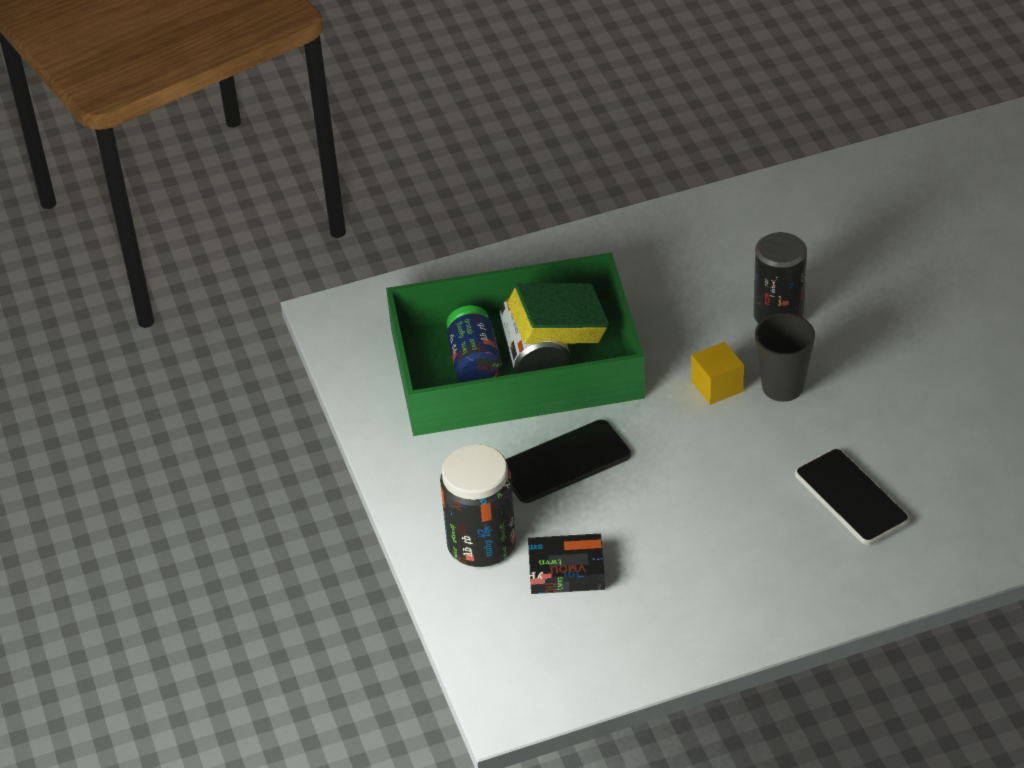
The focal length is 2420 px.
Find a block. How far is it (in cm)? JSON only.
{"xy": [717, 373], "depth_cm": 305.0}
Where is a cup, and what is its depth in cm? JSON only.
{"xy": [784, 355], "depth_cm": 300.3}
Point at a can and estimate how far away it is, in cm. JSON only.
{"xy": [779, 275], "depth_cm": 309.1}
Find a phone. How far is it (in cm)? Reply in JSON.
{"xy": [566, 460], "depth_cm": 301.4}
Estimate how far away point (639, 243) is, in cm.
330.1
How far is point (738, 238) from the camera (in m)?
3.298
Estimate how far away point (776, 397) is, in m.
3.073
